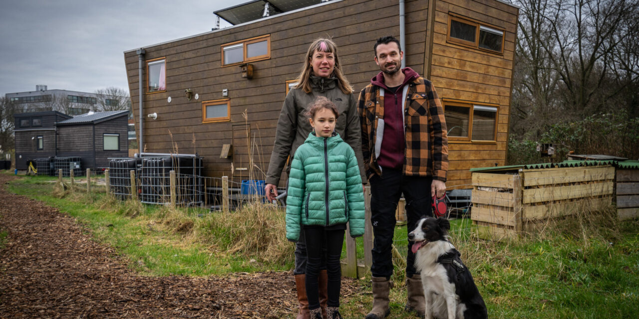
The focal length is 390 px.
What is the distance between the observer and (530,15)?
15.0 meters

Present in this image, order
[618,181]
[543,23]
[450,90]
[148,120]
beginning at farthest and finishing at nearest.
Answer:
[543,23], [148,120], [450,90], [618,181]

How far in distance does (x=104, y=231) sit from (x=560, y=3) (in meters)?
16.7

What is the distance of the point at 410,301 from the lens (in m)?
2.86

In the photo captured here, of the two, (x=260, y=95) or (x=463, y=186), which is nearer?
(x=463, y=186)

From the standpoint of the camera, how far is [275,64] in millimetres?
9008

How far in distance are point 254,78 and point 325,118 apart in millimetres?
7362

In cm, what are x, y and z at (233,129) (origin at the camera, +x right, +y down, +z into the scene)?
(-217, -75, 989)

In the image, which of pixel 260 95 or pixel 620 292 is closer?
pixel 620 292

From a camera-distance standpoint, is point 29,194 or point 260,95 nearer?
point 260,95

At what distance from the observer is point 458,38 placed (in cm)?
743

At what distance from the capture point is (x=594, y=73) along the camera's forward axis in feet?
48.3

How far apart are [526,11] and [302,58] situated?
438 inches

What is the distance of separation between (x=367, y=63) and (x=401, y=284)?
5106 millimetres

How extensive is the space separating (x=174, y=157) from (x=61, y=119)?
23537 millimetres

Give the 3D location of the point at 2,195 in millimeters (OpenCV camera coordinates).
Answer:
(-9268, 1059, 11469)

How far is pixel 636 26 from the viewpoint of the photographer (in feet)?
43.2

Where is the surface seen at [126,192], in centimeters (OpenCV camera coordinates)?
(-507, 87, 1030)

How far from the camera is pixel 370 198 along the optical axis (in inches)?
137

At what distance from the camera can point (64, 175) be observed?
2297cm

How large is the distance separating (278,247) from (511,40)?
7106 millimetres

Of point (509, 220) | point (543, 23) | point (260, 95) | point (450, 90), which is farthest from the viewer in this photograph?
point (543, 23)

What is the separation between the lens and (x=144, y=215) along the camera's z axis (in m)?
7.16
